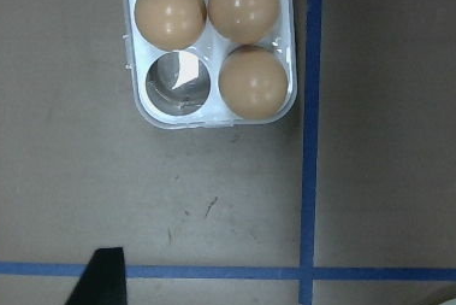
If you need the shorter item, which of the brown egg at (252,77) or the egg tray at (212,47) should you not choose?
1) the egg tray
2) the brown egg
1
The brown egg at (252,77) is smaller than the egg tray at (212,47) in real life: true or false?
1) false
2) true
2
